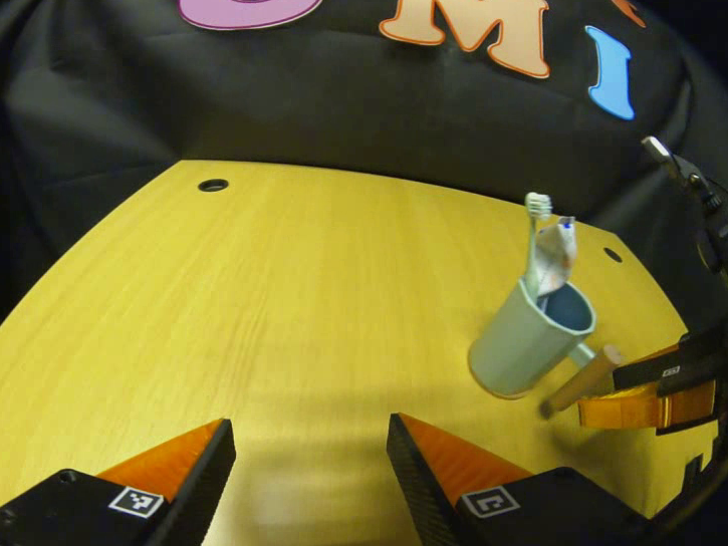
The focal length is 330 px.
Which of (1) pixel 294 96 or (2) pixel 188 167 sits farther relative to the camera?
(2) pixel 188 167

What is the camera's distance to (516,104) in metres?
0.49

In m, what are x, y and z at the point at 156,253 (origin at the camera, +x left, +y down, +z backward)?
(0.254, -0.031, -0.336)

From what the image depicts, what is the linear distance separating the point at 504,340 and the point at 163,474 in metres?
0.25

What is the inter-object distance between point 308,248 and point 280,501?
1.032ft

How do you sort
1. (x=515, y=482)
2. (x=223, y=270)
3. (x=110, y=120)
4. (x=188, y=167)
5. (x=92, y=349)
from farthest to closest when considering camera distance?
(x=188, y=167) > (x=110, y=120) > (x=223, y=270) > (x=92, y=349) > (x=515, y=482)

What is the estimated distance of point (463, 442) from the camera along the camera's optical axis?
0.380 feet

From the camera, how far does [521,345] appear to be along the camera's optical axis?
223 mm

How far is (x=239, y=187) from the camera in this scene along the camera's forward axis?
1.665ft

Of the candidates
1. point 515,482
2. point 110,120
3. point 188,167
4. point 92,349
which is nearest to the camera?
point 515,482

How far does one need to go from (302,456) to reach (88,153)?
705 mm

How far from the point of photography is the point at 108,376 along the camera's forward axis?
0.20 m

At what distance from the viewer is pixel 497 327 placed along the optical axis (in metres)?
0.25

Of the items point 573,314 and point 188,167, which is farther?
point 188,167

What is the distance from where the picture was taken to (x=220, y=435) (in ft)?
0.37

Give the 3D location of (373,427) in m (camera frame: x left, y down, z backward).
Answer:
(-0.011, 0.132, -0.219)

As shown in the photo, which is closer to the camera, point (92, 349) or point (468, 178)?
point (92, 349)

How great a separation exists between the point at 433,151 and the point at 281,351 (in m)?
0.51

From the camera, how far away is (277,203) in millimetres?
475

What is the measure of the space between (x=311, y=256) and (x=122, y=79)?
55.6cm

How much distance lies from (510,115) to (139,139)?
28.59 inches

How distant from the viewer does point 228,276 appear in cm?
32.8

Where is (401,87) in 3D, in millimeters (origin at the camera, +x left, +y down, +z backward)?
(-80, -374, -484)
